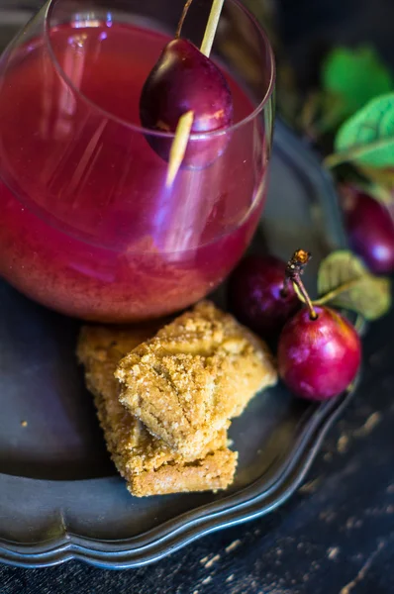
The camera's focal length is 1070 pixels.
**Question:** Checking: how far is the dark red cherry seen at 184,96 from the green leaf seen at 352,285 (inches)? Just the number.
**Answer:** 4.7

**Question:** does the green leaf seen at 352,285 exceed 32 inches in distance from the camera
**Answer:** Nope

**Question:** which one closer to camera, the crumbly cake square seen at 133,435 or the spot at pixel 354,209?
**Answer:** crumbly cake square seen at 133,435

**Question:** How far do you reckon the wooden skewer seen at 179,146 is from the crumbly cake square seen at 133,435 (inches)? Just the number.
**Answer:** 3.6

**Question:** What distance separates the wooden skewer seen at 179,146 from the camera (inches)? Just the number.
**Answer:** 11.6

